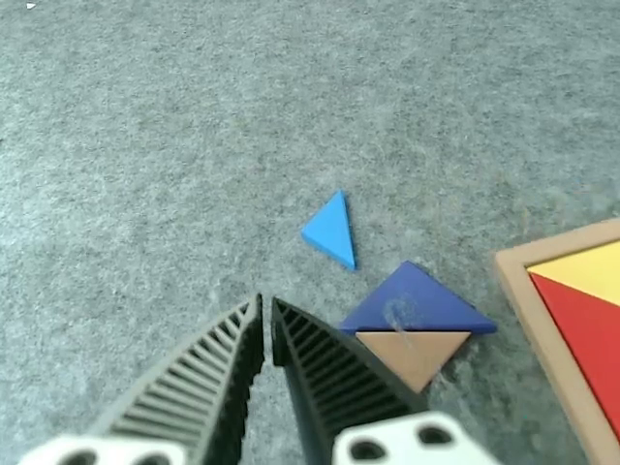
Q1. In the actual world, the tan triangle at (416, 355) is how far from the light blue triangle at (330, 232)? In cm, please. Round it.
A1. Approx. 7 cm.

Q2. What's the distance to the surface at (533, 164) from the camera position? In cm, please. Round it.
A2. Approx. 23 cm.

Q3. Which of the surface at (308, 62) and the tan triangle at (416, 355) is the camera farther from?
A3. The surface at (308, 62).

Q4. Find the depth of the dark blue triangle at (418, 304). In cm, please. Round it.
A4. Approx. 19 cm.

